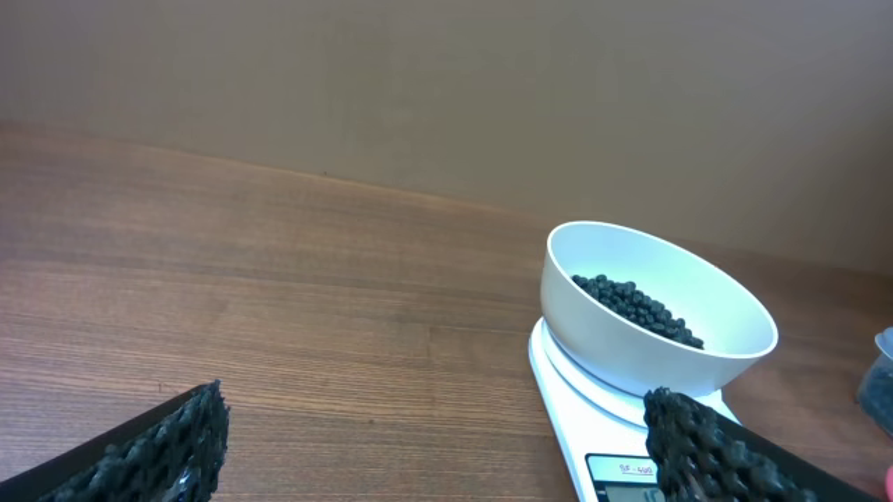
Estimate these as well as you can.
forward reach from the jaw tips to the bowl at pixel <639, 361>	6 inches
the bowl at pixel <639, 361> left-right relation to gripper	right
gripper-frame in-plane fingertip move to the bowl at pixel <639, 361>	right: 5 inches, down: 4 inches
